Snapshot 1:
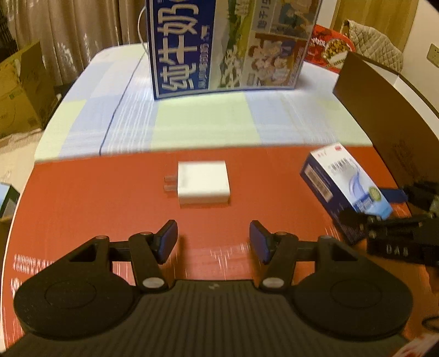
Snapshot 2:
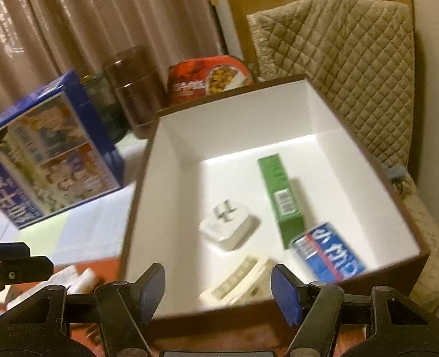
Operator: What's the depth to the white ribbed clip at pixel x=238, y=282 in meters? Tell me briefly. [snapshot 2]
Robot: I'd say 0.308 metres.
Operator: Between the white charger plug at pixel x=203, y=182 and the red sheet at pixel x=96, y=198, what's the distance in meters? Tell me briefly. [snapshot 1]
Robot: Around 0.125 metres.
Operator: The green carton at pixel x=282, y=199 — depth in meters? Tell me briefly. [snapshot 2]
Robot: Maybe 0.327 metres.
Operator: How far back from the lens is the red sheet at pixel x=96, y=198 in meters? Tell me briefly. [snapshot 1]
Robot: The depth is 0.205 metres.
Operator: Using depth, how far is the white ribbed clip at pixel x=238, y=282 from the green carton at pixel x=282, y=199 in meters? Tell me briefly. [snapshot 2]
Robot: Roughly 0.104 metres in a straight line.
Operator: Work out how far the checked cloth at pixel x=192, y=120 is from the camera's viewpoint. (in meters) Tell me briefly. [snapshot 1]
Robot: Maybe 0.288 metres.
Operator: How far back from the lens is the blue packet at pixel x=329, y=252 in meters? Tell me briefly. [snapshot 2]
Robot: The blue packet at pixel x=329, y=252 sits about 0.283 metres away.
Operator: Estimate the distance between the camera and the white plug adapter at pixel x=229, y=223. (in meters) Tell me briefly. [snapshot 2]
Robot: The depth is 0.361 metres.
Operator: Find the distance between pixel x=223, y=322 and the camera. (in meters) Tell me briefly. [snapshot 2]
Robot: The camera is 0.196 metres from pixel x=223, y=322.
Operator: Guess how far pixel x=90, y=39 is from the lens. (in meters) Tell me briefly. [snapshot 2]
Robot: About 1.315 metres from the camera.
